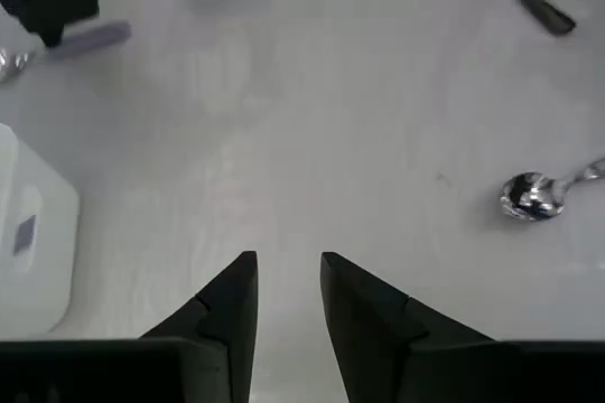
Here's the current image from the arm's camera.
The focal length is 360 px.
> Counting pixel columns from the left edge, does the lavender handle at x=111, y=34 come after the middle column?
no
> Which of right or left would make the claim 'the lavender handle isn't on the gripper's ___' the truth, judging by the camera view?
right
